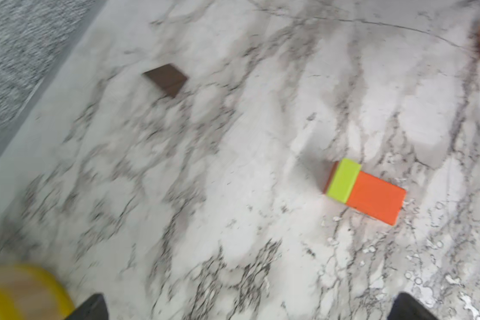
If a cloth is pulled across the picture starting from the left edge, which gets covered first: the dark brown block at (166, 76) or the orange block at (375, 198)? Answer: The dark brown block.
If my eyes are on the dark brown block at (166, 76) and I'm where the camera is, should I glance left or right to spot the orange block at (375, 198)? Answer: Right.
